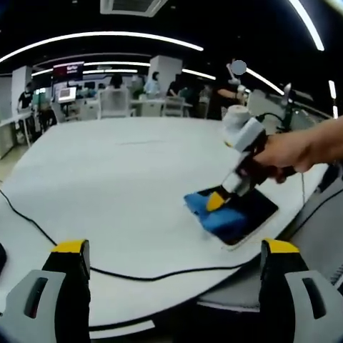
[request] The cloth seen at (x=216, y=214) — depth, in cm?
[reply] 27.5 centimeters
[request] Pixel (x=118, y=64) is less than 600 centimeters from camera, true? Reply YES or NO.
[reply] YES
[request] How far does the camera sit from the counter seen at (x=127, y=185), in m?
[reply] 0.361 meters
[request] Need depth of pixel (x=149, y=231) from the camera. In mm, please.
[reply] 253 millimeters
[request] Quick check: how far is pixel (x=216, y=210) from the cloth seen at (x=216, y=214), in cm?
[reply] 0.9 centimeters
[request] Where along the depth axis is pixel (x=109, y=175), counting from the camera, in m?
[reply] 0.392 meters
